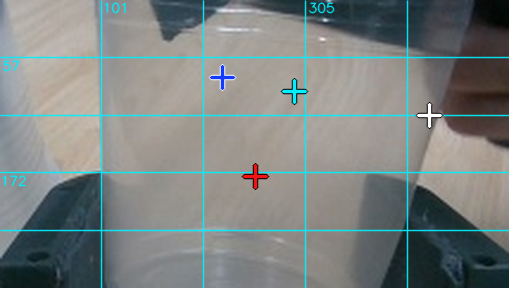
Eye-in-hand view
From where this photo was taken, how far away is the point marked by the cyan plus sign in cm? 7.4
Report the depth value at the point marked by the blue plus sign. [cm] 7.3
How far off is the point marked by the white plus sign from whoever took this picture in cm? 8.2
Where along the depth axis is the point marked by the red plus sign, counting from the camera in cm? 7.8
